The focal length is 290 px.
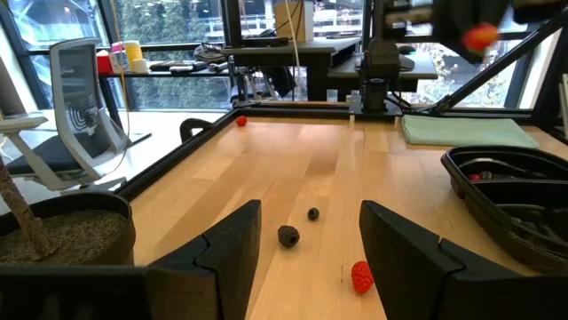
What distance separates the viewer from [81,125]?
164.6cm

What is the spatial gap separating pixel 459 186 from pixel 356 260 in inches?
7.11

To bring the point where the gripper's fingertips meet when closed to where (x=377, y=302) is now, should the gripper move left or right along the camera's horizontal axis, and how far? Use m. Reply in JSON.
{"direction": "right", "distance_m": 0.076}

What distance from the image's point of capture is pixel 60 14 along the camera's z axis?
10.448 ft

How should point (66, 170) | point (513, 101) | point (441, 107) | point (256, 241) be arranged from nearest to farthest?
point (256, 241), point (441, 107), point (66, 170), point (513, 101)

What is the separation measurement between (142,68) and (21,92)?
2.29m

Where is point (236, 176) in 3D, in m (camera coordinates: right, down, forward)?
(-0.089, 0.024, 0.511)

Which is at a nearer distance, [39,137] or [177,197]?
[177,197]

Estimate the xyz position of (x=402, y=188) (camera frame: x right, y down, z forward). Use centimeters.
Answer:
(18.3, 4.1, 45.2)

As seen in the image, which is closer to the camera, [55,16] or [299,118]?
[299,118]

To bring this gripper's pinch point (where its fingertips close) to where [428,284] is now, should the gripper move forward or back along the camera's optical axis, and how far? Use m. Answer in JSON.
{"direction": "back", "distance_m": 0.045}

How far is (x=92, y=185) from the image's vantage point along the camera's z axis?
181.8 centimetres

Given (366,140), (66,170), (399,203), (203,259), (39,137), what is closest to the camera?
(203,259)

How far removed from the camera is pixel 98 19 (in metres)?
3.18

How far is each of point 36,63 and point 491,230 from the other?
459.2 cm

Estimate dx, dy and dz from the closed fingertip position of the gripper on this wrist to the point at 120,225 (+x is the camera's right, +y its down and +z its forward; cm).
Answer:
(-15.6, 3.5, 14.0)

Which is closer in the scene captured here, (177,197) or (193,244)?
(193,244)

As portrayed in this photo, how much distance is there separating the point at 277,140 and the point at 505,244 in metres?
0.46

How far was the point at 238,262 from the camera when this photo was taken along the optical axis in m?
0.07

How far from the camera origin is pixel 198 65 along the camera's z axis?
7.686 feet

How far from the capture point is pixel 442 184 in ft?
1.50

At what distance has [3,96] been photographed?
3284 millimetres

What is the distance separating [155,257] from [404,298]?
0.33 m

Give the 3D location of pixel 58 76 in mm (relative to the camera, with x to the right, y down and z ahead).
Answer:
(-1140, -434, 1417)

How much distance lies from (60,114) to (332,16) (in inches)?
85.24

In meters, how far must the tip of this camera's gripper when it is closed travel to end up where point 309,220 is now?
0.28

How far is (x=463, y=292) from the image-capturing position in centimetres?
5.4
